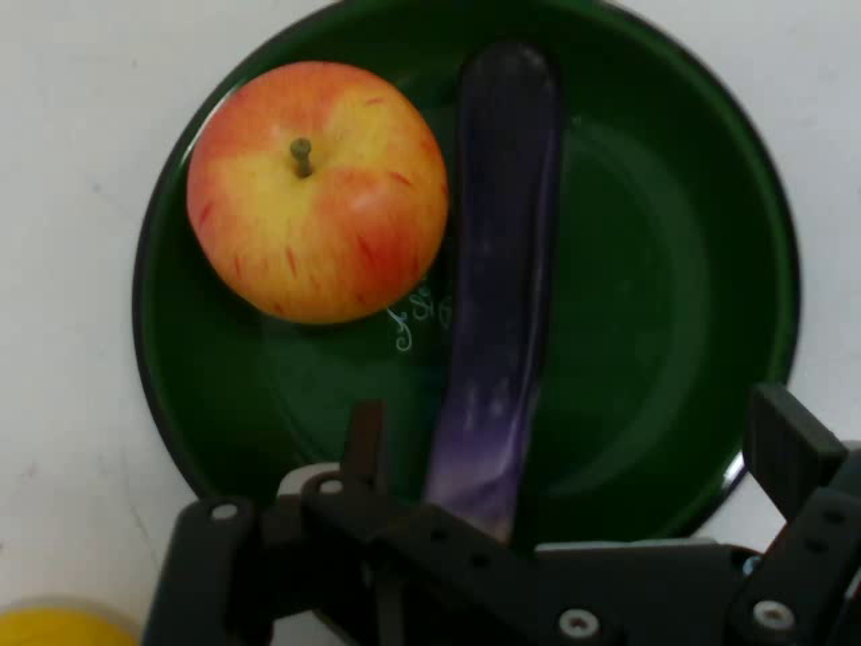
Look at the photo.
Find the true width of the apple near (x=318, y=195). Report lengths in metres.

0.081

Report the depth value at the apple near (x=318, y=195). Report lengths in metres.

0.240

